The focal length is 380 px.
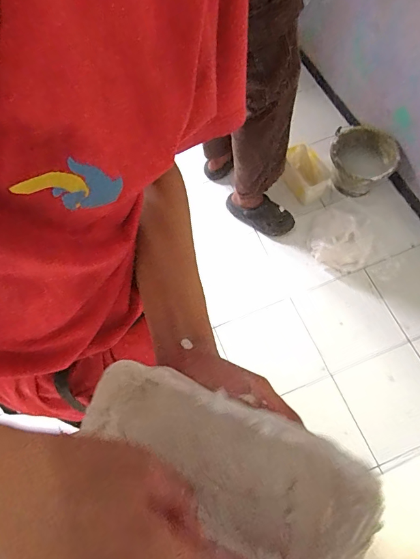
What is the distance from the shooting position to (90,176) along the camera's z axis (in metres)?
0.225

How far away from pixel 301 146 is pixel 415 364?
924 millimetres

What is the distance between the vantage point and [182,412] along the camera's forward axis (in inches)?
10.46

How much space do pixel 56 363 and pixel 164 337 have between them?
11.3 centimetres

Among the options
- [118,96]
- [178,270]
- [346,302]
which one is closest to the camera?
[118,96]

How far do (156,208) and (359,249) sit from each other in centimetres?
120.6

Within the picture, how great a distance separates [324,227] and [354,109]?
0.621 meters

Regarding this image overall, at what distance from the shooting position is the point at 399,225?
4.878 feet

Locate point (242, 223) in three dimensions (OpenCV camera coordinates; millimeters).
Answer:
(129, -222, 1525)

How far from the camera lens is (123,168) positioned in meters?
0.241

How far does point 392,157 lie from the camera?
4.877ft

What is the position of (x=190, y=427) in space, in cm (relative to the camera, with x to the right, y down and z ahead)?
(-1.4, 10.2, 26.4)

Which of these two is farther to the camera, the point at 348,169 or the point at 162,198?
the point at 348,169

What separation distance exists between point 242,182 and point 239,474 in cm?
123.4

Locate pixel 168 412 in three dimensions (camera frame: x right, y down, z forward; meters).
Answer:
(-0.029, 0.093, 0.267)

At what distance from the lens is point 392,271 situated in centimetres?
142.8

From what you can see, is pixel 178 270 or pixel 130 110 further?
pixel 178 270

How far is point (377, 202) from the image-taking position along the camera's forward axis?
154.2 cm

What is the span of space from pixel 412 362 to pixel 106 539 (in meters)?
1.401

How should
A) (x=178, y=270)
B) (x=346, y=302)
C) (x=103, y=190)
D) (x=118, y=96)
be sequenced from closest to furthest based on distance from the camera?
(x=118, y=96), (x=103, y=190), (x=178, y=270), (x=346, y=302)

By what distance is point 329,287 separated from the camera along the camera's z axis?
56.32 inches

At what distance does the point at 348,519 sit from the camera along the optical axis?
0.681 ft
